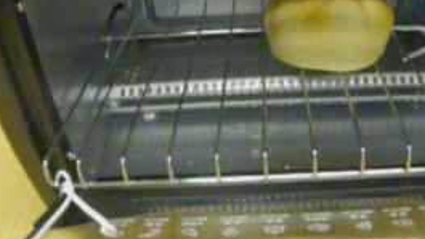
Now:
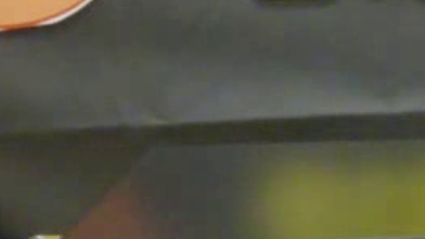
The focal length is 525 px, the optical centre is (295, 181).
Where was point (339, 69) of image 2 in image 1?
out of view
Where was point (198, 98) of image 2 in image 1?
out of view
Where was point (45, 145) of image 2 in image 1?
out of view
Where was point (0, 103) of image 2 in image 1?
out of view
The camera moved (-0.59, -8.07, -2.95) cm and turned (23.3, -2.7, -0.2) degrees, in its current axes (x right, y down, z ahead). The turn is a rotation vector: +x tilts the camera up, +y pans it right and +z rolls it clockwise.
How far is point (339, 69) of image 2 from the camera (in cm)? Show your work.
Match in image 1: out of view, so can't triangulate
Depth ≈ 62.5 cm
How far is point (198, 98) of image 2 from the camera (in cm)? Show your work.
Match in image 1: out of view, so can't triangulate
Depth ≈ 62.0 cm
